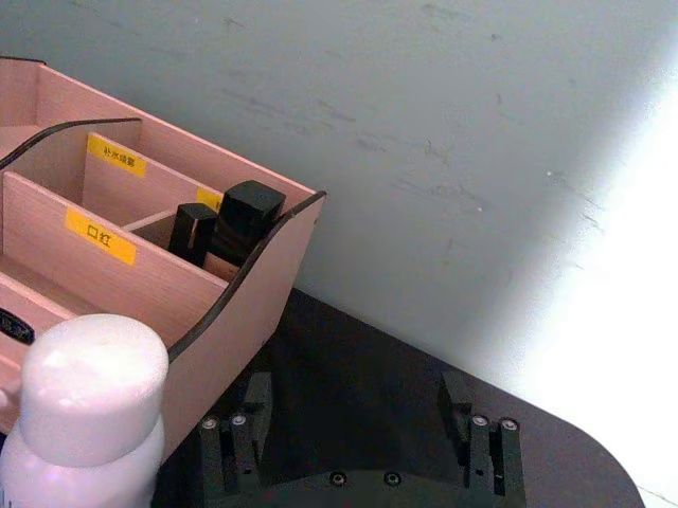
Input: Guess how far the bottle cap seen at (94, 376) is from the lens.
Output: 104 millimetres
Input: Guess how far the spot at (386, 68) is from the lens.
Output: 360 millimetres
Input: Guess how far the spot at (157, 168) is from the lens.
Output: 286 millimetres
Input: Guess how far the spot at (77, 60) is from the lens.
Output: 443 millimetres
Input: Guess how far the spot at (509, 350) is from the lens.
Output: 413 millimetres
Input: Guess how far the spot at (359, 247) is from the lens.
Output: 423 millimetres
